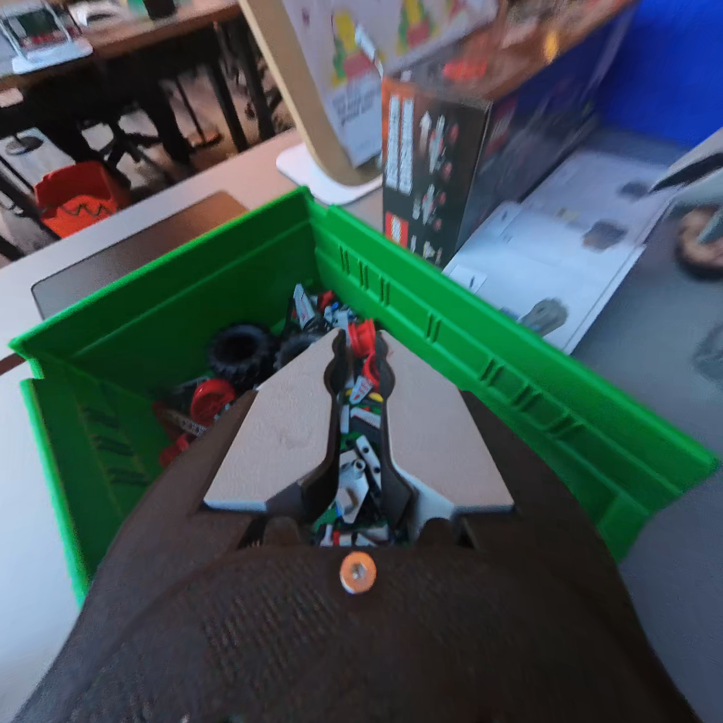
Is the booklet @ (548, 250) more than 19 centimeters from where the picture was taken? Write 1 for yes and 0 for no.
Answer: 1
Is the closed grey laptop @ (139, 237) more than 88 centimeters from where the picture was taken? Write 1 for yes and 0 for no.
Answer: 0
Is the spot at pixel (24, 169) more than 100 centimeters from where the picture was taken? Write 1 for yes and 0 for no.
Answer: 1
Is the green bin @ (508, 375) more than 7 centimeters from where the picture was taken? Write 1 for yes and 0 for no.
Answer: 1
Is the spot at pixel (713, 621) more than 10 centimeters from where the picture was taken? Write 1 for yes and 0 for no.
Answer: 1
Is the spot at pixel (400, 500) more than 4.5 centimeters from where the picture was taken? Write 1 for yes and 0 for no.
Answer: 1
